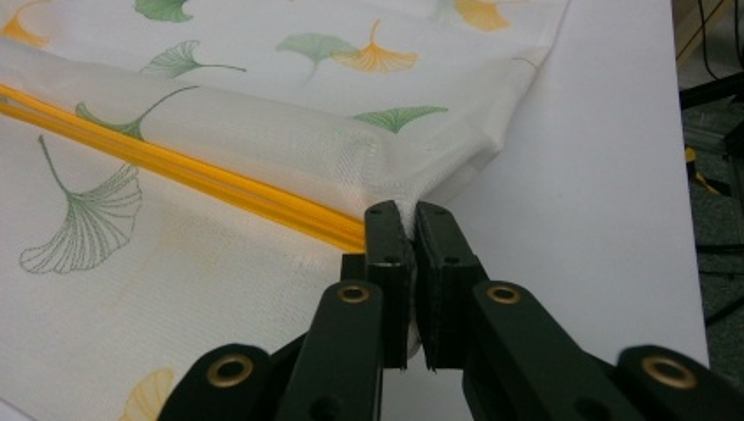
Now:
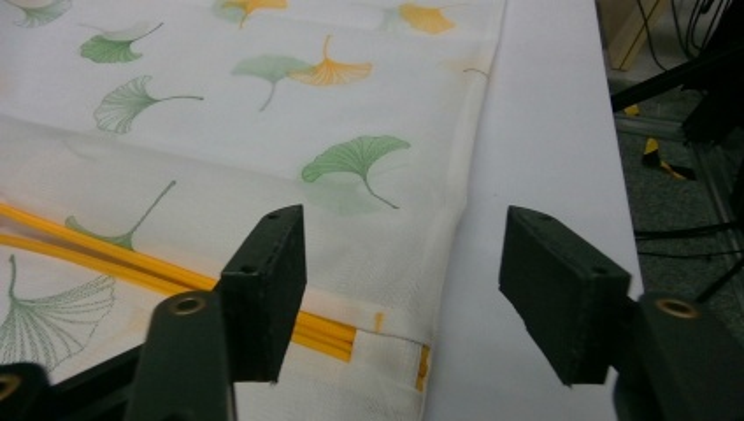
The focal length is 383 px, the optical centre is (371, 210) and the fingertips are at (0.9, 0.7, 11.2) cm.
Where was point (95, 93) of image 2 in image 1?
[144, 50]
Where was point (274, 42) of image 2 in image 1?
[319, 21]
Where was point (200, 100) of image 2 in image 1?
[243, 72]
